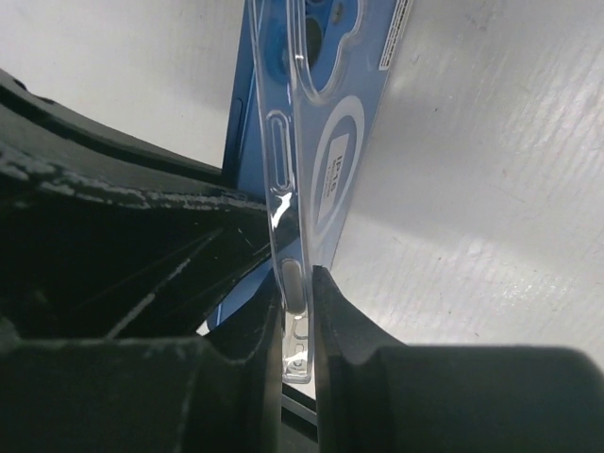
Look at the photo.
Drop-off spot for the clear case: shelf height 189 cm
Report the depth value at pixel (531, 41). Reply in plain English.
Pixel (531, 41) appears at a camera distance of 12.4 cm.
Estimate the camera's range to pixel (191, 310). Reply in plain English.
Pixel (191, 310) appears at a camera distance of 11.1 cm.
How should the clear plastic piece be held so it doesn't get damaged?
Grip it gently and avoid bending it, since it looks thin and could crack or scratch.
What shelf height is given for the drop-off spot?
189 cm
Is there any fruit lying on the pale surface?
No, there isn't.
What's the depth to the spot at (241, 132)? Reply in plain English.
The camera is separated from the spot at (241, 132) by 11.5 cm.
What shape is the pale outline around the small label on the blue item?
It is a rounded, elongated oval.
